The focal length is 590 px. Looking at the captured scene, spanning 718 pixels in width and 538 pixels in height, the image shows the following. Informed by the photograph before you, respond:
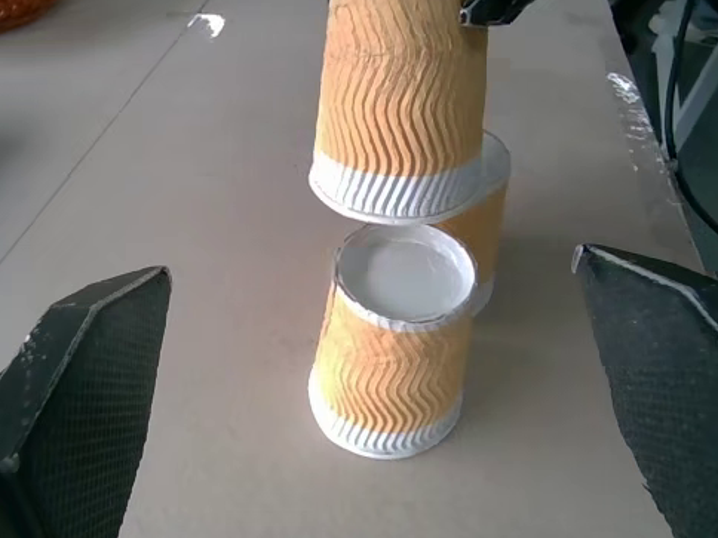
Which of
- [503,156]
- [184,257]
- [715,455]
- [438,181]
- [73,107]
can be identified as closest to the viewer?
[715,455]

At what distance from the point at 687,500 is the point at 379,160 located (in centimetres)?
14.6

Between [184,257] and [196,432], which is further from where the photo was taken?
[184,257]

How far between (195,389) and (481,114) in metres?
0.168

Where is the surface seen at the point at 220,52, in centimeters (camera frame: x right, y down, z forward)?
(-11.0, -17.2, 45.2)

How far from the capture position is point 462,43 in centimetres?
18.5

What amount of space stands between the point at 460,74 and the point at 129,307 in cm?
14.5

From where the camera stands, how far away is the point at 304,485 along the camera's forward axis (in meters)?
0.236

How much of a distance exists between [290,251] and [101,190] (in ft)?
0.418

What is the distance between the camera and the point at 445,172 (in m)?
0.206

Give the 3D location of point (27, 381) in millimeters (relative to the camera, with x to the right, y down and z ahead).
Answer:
(-37, 13, 62)

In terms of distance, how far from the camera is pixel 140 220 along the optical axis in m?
0.330

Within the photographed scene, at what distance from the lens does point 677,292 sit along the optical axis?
77 mm

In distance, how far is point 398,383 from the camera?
0.213m

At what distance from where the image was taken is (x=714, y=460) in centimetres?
7.1

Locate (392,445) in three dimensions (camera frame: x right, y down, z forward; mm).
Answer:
(13, 71, 238)

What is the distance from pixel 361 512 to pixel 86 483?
18.1cm

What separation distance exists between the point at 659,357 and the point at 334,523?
0.581 feet

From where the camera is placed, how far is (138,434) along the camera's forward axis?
8.3 centimetres

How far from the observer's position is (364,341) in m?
0.206

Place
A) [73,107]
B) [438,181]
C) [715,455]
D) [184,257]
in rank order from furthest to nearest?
[73,107] > [184,257] > [438,181] > [715,455]

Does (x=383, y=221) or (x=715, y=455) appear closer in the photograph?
(x=715, y=455)
